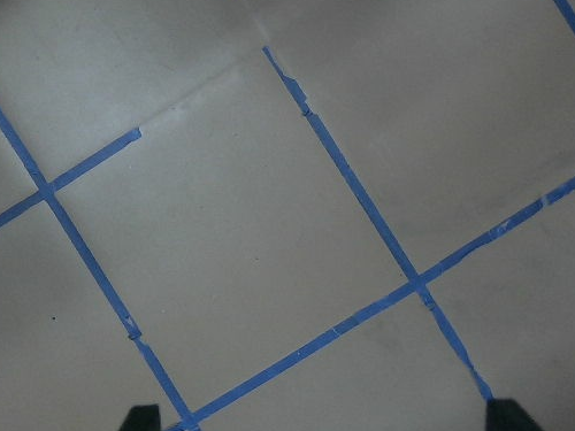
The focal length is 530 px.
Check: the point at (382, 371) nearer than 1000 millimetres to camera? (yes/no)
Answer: Yes
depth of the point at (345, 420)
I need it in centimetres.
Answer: 47.7 centimetres
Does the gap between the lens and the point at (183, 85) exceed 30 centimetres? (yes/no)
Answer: Yes
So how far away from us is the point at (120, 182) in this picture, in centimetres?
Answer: 48.1 centimetres
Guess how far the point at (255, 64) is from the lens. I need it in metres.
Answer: 0.479 metres
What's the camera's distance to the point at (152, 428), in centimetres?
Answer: 13.5 centimetres
